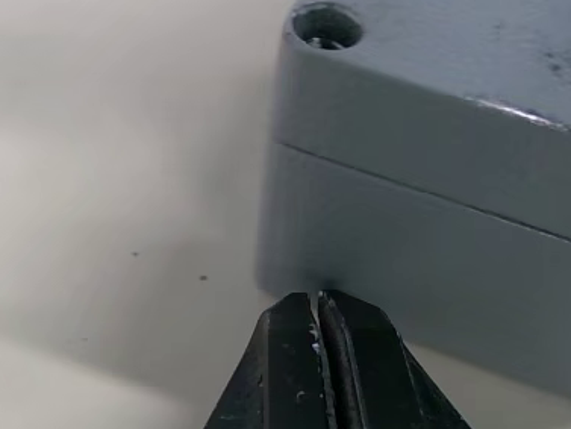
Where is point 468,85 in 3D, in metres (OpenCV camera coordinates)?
(0.020, -0.014, 0.066)

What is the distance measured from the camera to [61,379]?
0.305ft

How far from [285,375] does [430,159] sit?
0.099 ft

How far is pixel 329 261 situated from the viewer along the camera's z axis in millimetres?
87

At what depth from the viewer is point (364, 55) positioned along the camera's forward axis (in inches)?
2.55

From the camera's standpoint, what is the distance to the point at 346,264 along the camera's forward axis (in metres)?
0.086

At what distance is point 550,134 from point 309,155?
0.087 feet

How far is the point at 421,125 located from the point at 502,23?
0.017 meters

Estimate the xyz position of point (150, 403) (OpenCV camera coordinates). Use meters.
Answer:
(-0.022, 0.030, 0.092)

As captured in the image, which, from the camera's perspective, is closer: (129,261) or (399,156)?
(399,156)

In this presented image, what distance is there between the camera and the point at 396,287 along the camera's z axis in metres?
0.088

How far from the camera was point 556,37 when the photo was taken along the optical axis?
7.3 cm

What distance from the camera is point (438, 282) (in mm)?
84

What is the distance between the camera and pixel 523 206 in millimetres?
72

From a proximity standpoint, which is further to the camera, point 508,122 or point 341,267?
point 341,267

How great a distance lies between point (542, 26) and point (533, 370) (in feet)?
0.177

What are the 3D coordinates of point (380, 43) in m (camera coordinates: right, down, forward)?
(0.010, -0.018, 0.066)

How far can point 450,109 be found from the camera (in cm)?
6.7

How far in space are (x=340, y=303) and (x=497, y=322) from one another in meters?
0.027

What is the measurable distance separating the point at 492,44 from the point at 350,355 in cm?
3.9
